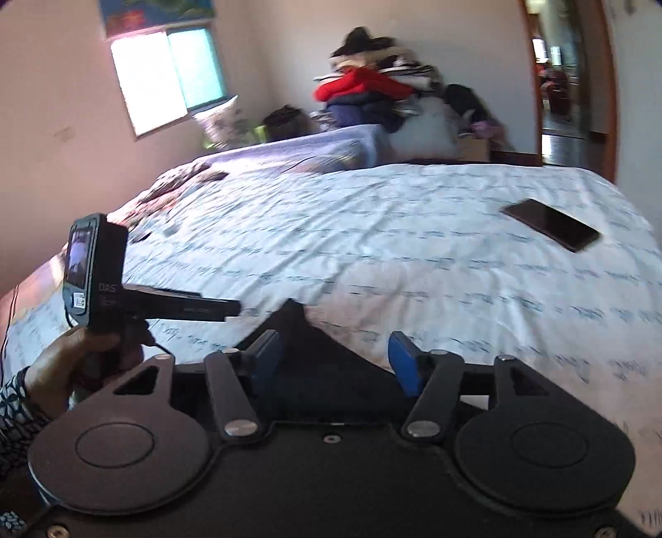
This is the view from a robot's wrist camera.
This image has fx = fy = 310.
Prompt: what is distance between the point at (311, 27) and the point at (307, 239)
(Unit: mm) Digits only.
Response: 2873

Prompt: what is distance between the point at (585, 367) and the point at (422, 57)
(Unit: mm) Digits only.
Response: 2638

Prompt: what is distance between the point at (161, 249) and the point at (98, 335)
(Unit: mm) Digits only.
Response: 511

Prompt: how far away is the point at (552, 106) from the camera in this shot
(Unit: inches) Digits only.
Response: 114.7

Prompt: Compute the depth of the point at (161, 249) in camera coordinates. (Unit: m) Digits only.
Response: 0.639

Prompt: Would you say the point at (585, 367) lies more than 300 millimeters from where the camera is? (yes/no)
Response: no

